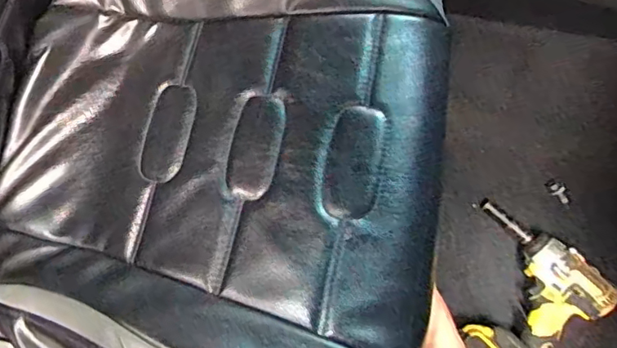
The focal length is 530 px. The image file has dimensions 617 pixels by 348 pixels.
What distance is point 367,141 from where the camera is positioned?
1.789 ft

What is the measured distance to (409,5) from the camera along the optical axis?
58.3 cm

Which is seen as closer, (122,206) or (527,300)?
(122,206)

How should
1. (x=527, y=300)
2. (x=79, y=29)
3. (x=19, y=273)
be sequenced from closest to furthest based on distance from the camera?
(x=19, y=273)
(x=79, y=29)
(x=527, y=300)

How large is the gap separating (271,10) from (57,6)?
0.255 m

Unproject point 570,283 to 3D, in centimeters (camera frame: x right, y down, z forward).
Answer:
(36.5, 15.3, 83.7)

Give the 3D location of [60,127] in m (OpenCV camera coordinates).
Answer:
(-0.292, -0.055, 0.583)

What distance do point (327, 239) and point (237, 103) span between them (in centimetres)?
17.7

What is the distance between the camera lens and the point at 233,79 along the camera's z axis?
0.578 m

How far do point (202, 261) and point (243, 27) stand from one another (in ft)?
0.879

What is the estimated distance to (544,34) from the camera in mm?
791

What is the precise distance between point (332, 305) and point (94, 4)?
0.437 m

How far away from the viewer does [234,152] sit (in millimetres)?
562

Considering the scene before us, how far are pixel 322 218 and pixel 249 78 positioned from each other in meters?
0.176

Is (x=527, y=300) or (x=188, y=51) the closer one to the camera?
(x=188, y=51)

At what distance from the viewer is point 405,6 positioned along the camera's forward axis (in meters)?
0.582

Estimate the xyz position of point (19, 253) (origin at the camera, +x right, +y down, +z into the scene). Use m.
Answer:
(-0.315, 0.088, 0.539)

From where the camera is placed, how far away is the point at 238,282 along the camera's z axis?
0.518 metres

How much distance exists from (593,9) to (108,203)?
642mm

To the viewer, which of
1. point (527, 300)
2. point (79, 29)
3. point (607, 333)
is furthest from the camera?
point (607, 333)

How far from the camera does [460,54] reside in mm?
878

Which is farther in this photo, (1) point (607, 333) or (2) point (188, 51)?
(1) point (607, 333)

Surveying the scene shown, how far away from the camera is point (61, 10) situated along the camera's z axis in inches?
22.91
